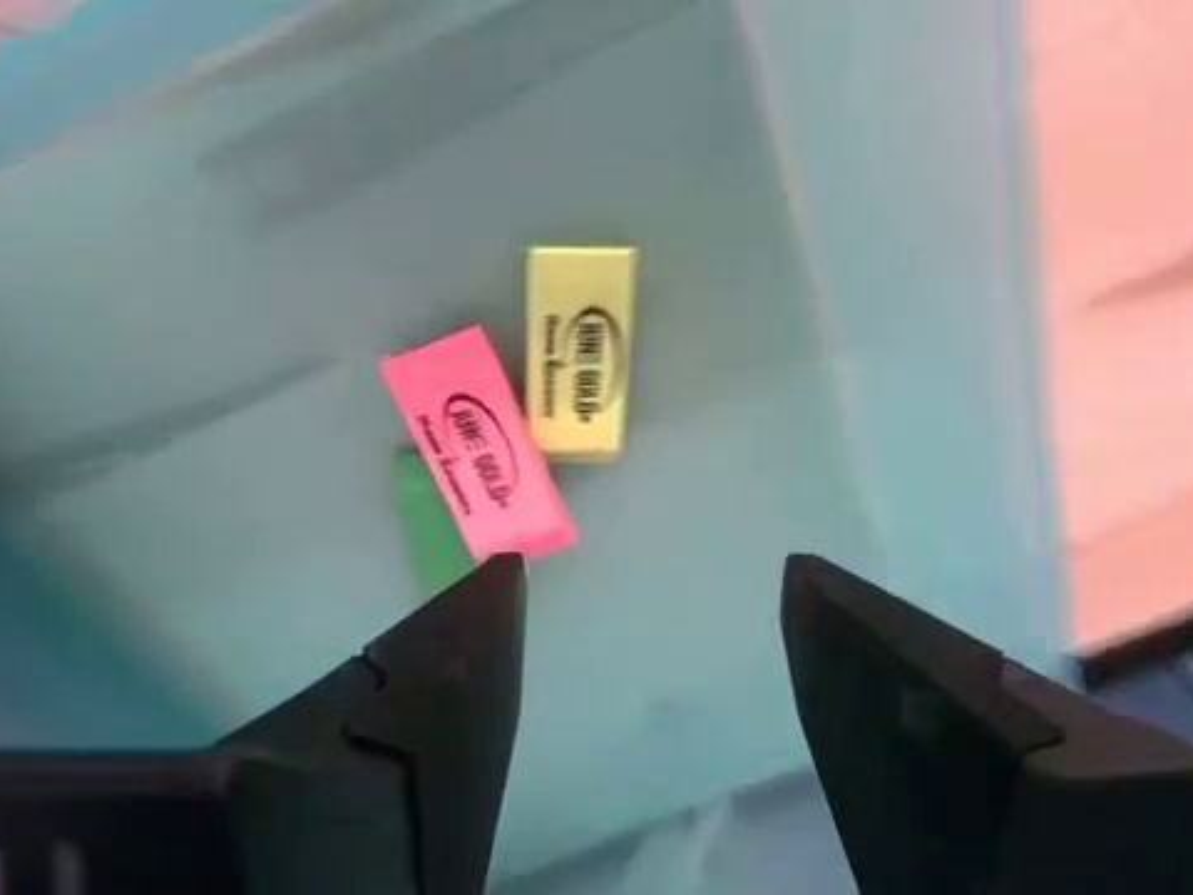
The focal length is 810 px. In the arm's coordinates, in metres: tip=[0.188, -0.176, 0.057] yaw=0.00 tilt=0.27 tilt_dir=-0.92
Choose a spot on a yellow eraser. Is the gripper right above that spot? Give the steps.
Yellow eraser: pixel (580, 349)
Going straight down, the gripper lands at: (593, 381)
Offset right in the picture ~ -0.002 m
Offset up in the picture ~ 0.007 m
Picture right, in the arm's axes = (cos(yaw), sin(yaw)) = (cos(0.00), sin(0.00)) = (1.000, 0.000)
Picture up, in the arm's axes = (-sin(yaw), cos(yaw)) = (0.000, 1.000)
Move = offset right * picture right + offset up * picture up = -0.002 * (1.000, 0.000) + 0.007 * (0.000, 1.000) = (-0.002, 0.007) m
Goal = tip + move = (0.188, -0.176) + (-0.002, 0.007) = (0.186, -0.169) m
Length of the move = sqrt((-0.002)**2 + 0.007**2) = 0.007 m
Lined up (within 0.02 m)? 0.007 < 0.02, so yes
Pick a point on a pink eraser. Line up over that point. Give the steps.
Pink eraser: pixel (478, 446)
Going straight down, the gripper lands at: (593, 381)
Offset right in the picture ~ -0.024 m
Offset up in the picture ~ -0.012 m
Picture right, in the arm's axes = (cos(yaw), sin(yaw)) = (cos(0.00), sin(0.00)) = (1.000, 0.000)
Picture up, in the arm's axes = (-sin(yaw), cos(yaw)) = (0.000, 1.000)
Move = offset right * picture right + offset up * picture up = -0.024 * (1.000, 0.000) + (-0.012) * (0.000, 1.000) = (-0.024, -0.012) m
Goal = tip + move = (0.188, -0.176) + (-0.024, -0.012) = (0.164, -0.188) m
Length of the move = sqrt((-0.024)**2 + (-0.012)**2) = 0.027 m
Lined up already (within 0.02 m)? 0.027 >= 0.02, so no
